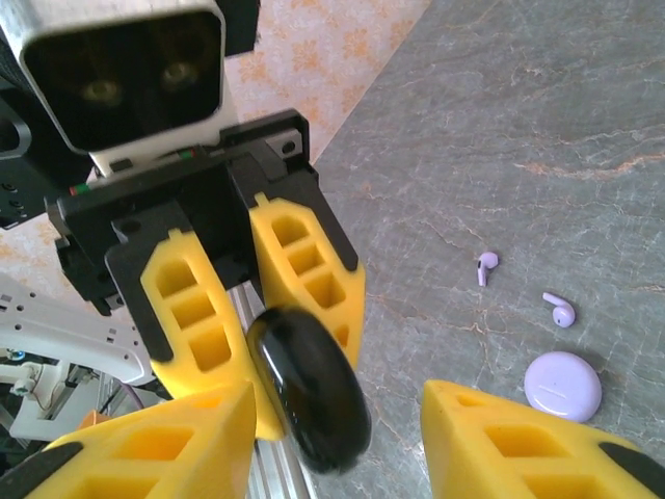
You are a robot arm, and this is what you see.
Question: The closed lilac case at x=562, y=384 should sit in the middle of the final image. Trimming is not allowed, only adding canvas: which side, left or right?
Answer: right

Question: If this photo were cropped to just its left half, would most of the closed lilac case at x=562, y=384 survive the crop?
Answer: no

